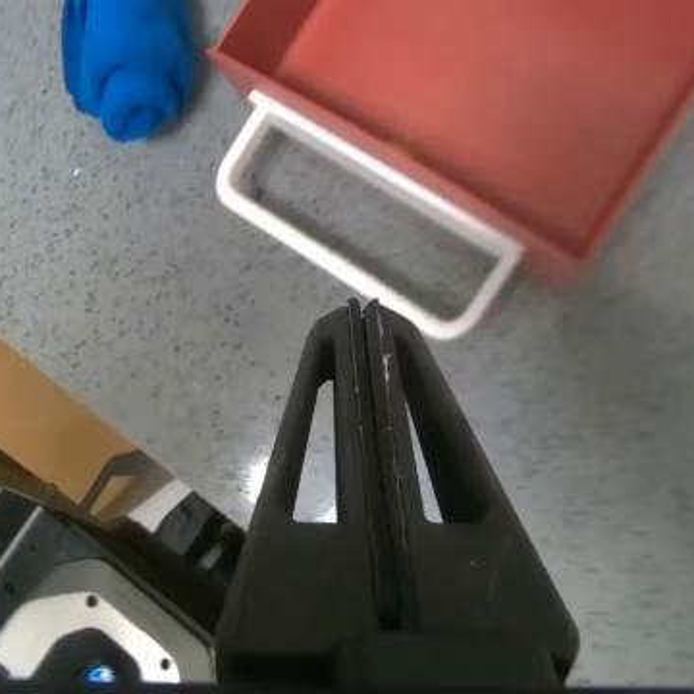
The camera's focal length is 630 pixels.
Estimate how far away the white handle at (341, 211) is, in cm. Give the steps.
Actual size ≈ 14.9 cm
Endpoints: (231, 146), (492, 300)
Apparent size = sqrt((492 - 231)^2 + (300 - 146)^2) = 303 px
Depth = focal length * actual size / apparent size = 630 * 14.9 / 303 = 31.0 cm
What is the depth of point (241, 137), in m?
0.314
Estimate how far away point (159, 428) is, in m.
0.353
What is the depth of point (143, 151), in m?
0.366
